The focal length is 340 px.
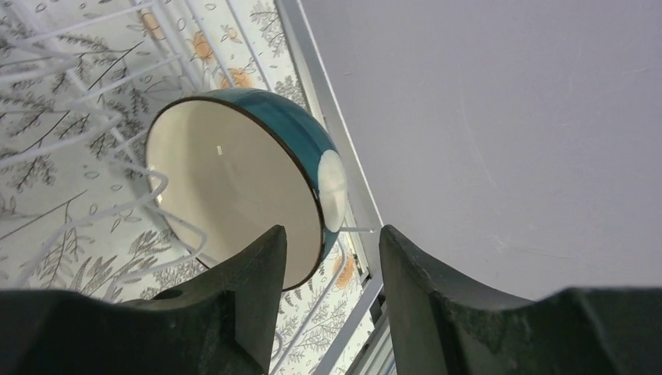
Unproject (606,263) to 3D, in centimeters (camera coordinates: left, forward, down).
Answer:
(-26.7, 32.8, 7.1)

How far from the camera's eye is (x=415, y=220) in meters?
0.437

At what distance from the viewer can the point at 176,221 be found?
23.2 centimetres

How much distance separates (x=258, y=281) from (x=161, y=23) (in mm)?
213

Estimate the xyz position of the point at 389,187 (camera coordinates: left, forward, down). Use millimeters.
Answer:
(-70, 431, -4)

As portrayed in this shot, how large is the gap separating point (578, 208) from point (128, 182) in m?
0.377

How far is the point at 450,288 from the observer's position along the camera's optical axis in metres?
0.079

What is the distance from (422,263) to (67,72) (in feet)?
0.712

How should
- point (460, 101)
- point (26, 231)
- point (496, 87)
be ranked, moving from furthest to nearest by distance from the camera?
point (460, 101)
point (496, 87)
point (26, 231)

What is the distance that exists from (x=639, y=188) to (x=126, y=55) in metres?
0.401

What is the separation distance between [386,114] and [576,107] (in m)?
0.175

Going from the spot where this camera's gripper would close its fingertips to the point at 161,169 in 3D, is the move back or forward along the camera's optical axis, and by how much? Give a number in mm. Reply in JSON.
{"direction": "forward", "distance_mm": 58}

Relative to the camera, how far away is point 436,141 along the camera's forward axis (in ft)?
1.184

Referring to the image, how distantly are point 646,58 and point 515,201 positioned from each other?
156 millimetres

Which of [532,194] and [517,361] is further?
[532,194]

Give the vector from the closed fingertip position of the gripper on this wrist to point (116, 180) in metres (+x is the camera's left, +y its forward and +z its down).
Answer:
(0.136, 0.061, -0.025)

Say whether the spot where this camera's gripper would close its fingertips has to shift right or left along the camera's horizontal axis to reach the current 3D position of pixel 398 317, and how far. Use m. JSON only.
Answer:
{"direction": "right", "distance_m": 0.021}

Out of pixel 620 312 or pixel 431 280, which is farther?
pixel 431 280

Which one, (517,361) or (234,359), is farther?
(234,359)

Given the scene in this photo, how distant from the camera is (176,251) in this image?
24.4cm

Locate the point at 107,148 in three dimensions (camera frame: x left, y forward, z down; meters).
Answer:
(0.140, 0.206, -0.027)

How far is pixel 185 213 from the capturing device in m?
0.225

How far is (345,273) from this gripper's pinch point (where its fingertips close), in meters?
0.274

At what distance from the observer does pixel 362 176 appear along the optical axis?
1.420 feet

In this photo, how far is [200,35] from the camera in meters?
0.248

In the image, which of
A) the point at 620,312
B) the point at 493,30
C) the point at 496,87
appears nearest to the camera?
the point at 620,312

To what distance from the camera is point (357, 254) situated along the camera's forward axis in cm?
44.1
